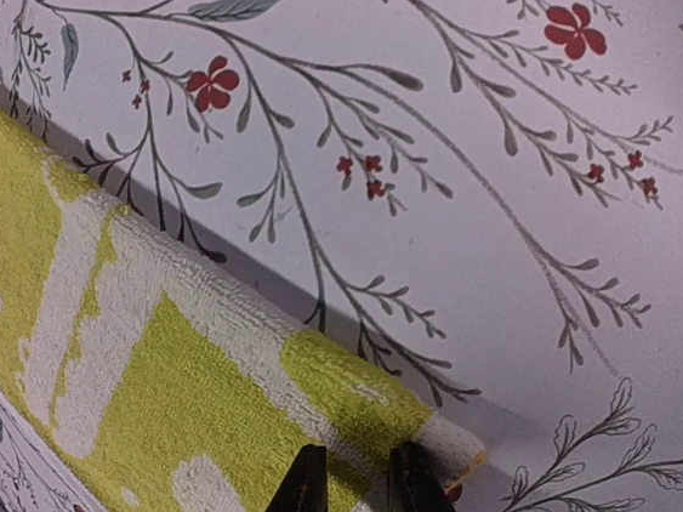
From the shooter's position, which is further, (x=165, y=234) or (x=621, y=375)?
(x=165, y=234)

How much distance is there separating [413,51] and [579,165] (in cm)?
4.4

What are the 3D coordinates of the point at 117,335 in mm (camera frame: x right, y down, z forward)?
(-70, 25, 115)

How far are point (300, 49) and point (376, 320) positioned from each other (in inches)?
2.65

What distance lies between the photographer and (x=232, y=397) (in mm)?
104

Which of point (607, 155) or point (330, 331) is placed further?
point (330, 331)

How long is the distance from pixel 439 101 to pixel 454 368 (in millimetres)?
60

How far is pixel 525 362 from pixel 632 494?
0.055 m

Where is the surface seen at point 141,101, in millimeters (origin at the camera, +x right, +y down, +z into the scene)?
(-59, -45, 107)

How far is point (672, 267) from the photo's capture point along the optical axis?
0.073 meters

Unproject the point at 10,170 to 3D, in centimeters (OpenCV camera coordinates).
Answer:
(-13.0, -3.3, 12.4)

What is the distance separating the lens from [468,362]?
89 mm

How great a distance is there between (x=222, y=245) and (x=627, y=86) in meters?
0.105

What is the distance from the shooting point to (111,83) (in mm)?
110

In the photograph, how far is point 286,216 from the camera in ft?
0.320

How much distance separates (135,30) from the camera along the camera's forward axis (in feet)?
0.345

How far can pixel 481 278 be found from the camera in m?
0.086

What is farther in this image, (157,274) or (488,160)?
(157,274)

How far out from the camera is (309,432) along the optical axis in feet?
0.320

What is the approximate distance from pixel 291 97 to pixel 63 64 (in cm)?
9.8

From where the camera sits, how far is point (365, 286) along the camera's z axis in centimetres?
9.4
